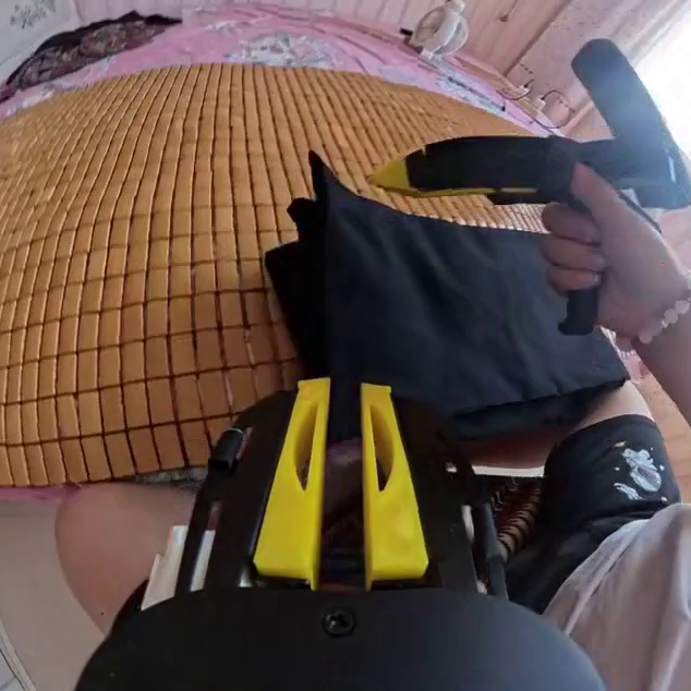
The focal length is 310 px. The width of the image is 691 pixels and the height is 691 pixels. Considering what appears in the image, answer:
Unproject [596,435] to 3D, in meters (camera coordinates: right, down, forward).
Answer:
(0.357, 0.117, 0.335)

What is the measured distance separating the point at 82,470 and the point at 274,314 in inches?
9.76

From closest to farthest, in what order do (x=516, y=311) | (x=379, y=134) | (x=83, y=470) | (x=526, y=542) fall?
(x=83, y=470) → (x=526, y=542) → (x=516, y=311) → (x=379, y=134)

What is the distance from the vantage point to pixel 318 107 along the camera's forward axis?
1.680 feet

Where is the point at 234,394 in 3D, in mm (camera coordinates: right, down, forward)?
(-102, 43, 271)

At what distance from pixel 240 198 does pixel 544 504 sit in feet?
1.816

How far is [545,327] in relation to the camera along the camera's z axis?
0.398 m

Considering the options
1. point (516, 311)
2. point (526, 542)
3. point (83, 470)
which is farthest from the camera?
point (516, 311)

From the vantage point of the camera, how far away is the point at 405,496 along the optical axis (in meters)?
0.071

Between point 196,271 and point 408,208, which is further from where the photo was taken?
point 408,208

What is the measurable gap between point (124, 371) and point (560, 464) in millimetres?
533

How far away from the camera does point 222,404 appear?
267 mm

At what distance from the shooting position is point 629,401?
360 millimetres

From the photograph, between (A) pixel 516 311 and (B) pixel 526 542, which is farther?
(A) pixel 516 311

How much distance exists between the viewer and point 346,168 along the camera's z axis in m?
0.445

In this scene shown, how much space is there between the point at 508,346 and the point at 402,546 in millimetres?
365

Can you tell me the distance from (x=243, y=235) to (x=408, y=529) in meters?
0.354

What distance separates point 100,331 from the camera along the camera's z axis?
25.9cm

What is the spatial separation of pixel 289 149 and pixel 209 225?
20.4 cm

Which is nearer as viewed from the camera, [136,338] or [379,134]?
[136,338]

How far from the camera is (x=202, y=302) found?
297mm

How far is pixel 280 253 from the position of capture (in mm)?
332

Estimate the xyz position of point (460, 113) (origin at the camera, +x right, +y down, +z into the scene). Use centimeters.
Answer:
(31.2, -65.9, 69.8)
